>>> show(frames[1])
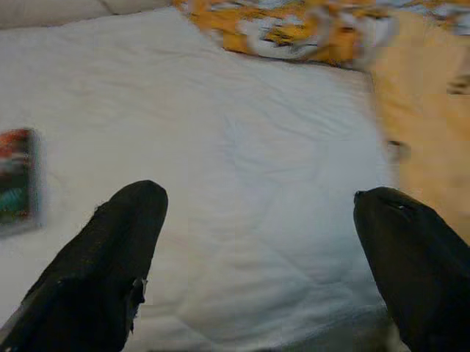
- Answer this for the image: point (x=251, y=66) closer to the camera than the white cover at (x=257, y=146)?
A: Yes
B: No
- B: No
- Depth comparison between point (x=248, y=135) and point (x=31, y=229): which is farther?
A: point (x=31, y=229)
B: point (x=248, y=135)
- B: point (x=248, y=135)
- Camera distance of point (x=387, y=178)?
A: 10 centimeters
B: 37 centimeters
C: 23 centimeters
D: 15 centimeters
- B: 37 centimeters
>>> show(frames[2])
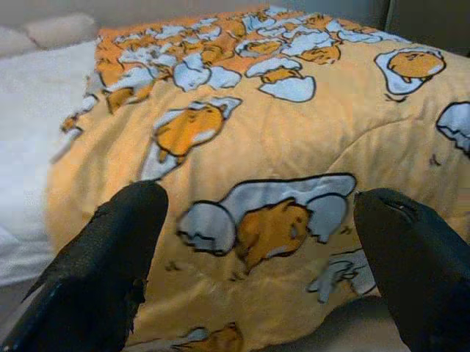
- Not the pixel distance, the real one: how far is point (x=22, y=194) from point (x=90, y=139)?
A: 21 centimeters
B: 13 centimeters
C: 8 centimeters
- B: 13 centimeters
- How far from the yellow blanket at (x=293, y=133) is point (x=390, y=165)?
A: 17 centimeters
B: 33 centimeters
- A: 17 centimeters
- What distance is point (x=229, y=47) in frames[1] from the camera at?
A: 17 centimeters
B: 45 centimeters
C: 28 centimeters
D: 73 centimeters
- D: 73 centimeters
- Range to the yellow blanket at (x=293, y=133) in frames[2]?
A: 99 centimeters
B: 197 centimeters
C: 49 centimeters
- C: 49 centimeters
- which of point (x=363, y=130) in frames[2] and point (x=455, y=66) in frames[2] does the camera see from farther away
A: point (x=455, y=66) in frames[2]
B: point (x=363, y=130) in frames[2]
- A: point (x=455, y=66) in frames[2]
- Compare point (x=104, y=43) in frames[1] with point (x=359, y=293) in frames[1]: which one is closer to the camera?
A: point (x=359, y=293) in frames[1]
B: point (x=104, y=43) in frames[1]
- A: point (x=359, y=293) in frames[1]
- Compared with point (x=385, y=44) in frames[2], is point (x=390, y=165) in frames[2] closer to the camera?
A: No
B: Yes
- B: Yes
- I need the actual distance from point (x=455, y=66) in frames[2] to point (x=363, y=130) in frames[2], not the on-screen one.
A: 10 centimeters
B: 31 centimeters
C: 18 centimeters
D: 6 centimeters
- B: 31 centimeters
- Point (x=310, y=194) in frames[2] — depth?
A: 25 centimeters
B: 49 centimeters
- B: 49 centimeters
